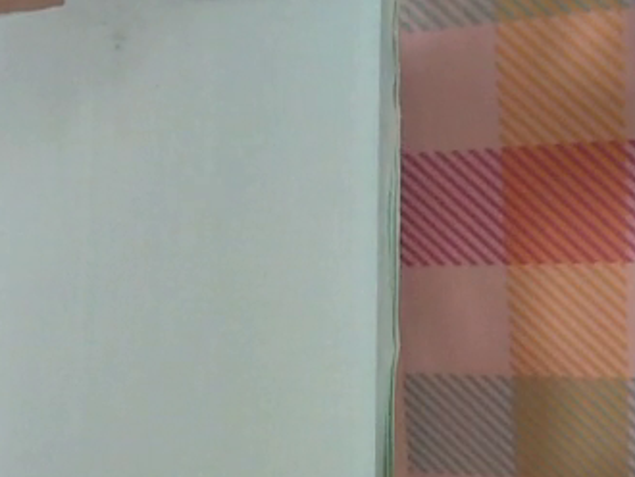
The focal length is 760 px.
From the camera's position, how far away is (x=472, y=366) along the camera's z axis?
58.7cm

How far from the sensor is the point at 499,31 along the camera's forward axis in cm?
53.9

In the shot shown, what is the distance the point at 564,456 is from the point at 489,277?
0.506 ft

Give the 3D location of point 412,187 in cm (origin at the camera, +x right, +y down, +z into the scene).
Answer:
(7.4, -3.9, 58.0)

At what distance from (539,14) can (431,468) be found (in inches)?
14.33

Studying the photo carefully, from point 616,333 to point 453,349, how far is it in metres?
0.125

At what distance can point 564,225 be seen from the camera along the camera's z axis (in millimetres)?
545

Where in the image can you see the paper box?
[131, 291]

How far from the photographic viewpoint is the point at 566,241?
546 mm

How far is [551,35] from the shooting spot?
0.527m

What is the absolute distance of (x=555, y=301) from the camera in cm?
55.6

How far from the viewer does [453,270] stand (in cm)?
58.0

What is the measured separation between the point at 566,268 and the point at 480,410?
13.5cm

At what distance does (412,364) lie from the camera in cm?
60.5

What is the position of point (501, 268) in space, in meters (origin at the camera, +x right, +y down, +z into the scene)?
(0.140, 0.023, 0.566)
